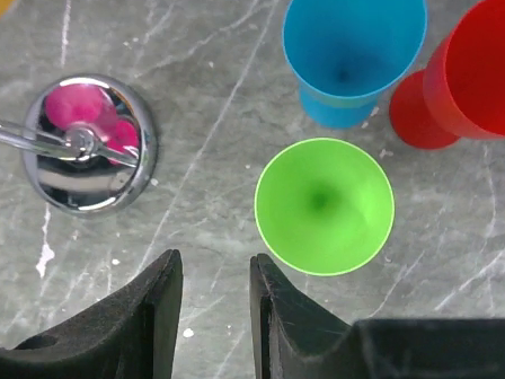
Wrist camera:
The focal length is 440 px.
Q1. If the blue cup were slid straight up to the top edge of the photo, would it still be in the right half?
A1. yes

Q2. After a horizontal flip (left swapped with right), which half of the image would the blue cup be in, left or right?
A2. left

